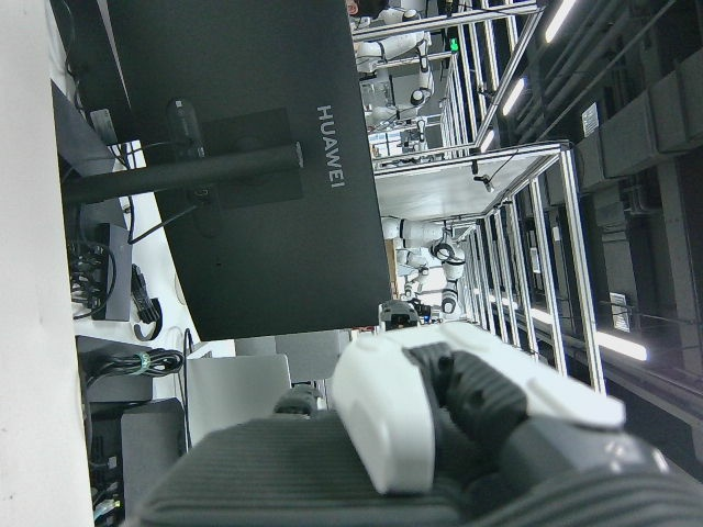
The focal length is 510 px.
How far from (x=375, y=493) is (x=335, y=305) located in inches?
25.52

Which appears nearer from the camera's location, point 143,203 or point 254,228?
point 254,228

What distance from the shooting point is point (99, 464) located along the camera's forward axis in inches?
24.78

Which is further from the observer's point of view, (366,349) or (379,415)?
(366,349)

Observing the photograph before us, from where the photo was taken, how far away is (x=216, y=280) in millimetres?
752

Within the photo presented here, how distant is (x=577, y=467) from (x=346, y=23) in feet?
2.12

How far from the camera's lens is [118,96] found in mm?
748

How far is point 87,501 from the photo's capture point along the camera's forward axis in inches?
19.81

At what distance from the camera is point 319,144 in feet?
2.17

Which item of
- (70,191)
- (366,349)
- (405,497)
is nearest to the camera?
(405,497)

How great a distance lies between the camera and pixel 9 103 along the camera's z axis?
496 mm

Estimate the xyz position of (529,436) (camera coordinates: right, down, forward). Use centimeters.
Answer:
(2.8, 2.6, 7.9)

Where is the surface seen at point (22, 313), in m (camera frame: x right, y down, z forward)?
(-0.305, 0.043, 0.468)

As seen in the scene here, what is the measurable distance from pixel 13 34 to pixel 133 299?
38.0cm

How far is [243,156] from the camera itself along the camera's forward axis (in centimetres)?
61.9

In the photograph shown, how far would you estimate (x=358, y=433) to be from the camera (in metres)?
0.09

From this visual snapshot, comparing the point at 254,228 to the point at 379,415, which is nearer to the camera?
the point at 379,415

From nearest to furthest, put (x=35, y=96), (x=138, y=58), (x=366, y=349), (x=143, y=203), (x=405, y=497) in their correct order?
1. (x=405, y=497)
2. (x=366, y=349)
3. (x=35, y=96)
4. (x=138, y=58)
5. (x=143, y=203)

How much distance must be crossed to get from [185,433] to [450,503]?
0.79 metres

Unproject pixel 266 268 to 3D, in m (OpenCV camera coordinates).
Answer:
(-0.124, 0.002, 0.731)

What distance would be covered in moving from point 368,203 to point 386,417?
0.61 meters

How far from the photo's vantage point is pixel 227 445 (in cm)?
9.6

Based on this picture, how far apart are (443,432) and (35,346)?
501mm
